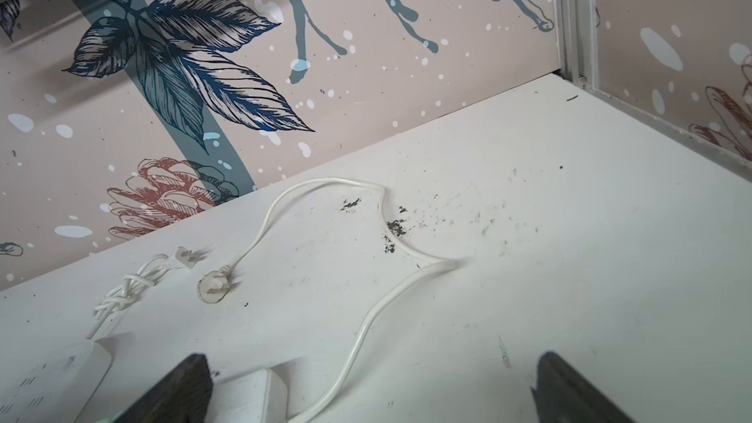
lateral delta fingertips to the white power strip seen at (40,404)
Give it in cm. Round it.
31 to the left
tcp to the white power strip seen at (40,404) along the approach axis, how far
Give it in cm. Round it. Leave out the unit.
13
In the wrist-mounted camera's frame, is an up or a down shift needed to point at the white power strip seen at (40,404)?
down
